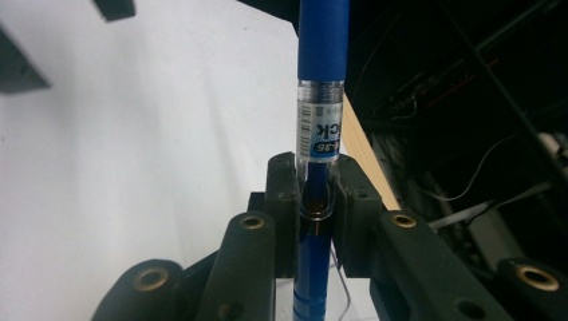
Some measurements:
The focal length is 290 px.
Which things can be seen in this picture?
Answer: There is a blue pen with a label, a black gripper, a white surface, a light wooden edge and some cables in a dark area.
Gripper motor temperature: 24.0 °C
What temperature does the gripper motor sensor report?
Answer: The gripper motor temperature is 24.0 °C.
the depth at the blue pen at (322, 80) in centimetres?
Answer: Approximately 7.2 centimeters.
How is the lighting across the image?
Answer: Bright on the left, dark on the right
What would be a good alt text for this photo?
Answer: A black robotic gripper holds a blue and clear pen upright between its jaws.
